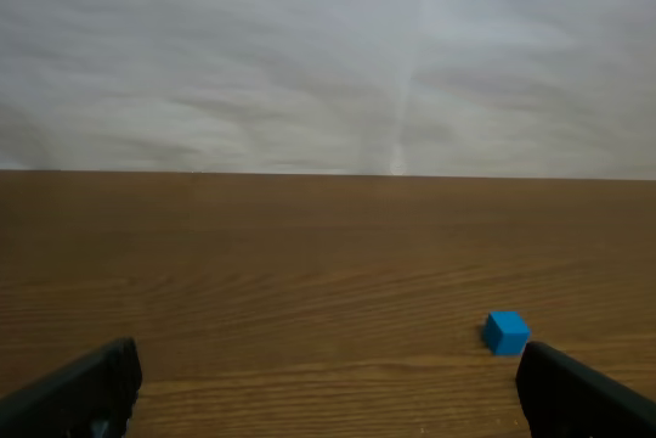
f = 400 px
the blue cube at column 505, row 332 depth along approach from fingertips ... 19.3cm
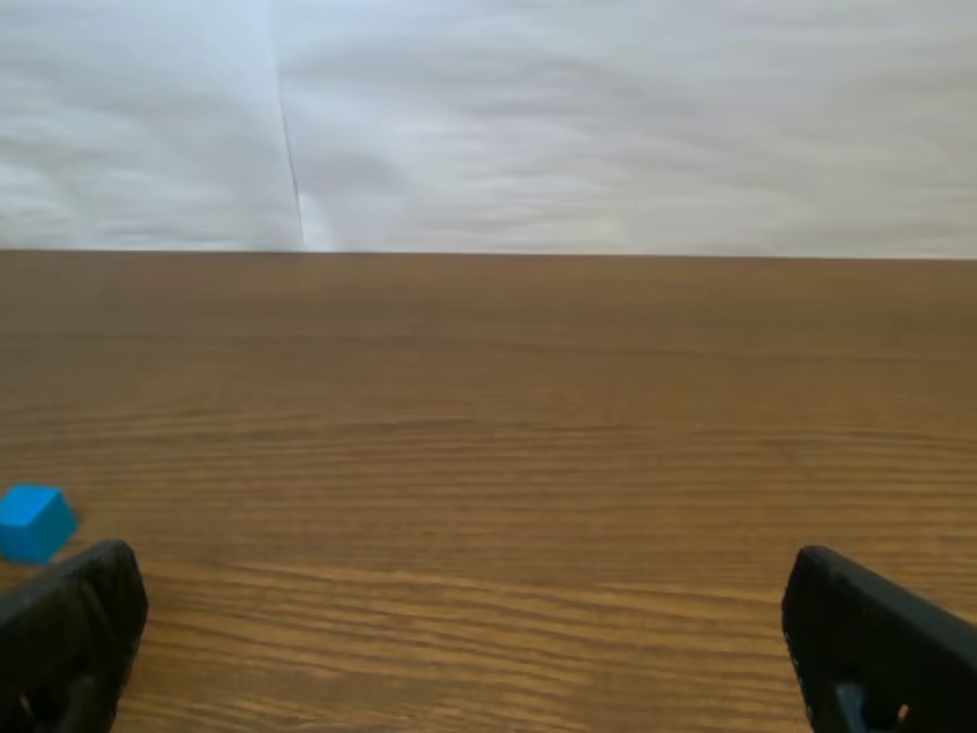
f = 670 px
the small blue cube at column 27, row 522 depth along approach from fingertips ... 17.0cm
